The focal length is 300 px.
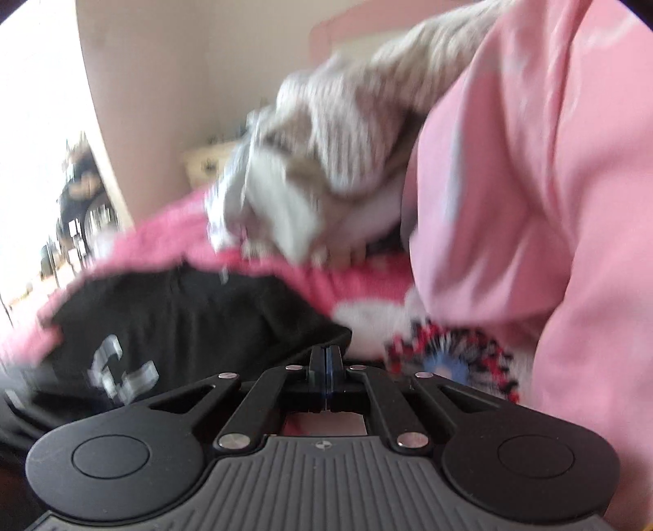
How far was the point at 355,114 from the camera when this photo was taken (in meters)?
0.24

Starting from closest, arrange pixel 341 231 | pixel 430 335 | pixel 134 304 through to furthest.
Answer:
pixel 430 335 → pixel 341 231 → pixel 134 304

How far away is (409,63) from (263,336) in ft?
0.88

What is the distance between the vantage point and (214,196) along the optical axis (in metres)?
0.43

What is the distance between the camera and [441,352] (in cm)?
23.3

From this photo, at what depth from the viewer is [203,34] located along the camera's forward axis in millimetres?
1250

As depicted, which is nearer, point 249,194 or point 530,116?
point 530,116

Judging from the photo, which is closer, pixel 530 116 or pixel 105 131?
pixel 530 116

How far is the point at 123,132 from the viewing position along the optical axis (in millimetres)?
1212

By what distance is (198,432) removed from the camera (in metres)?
0.06

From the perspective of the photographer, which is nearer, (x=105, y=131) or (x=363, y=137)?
(x=363, y=137)

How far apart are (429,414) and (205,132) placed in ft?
6.31

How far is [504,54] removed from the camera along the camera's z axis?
96mm

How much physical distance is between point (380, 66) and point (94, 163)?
6.486 ft

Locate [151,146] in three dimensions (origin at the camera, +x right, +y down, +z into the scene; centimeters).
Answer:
(-95.7, -74.2, 136.2)

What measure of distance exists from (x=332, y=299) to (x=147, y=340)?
221 millimetres

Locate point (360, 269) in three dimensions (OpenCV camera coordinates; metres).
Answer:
(0.040, -0.013, 0.353)

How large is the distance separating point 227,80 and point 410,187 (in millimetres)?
1700

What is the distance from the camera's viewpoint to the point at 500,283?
17.9 cm

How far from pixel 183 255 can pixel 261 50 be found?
1.34 metres

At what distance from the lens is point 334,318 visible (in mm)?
293

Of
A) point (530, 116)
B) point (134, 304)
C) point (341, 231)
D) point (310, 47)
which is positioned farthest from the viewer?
point (310, 47)

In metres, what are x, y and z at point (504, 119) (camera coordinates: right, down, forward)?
(0.095, -0.085, 0.124)
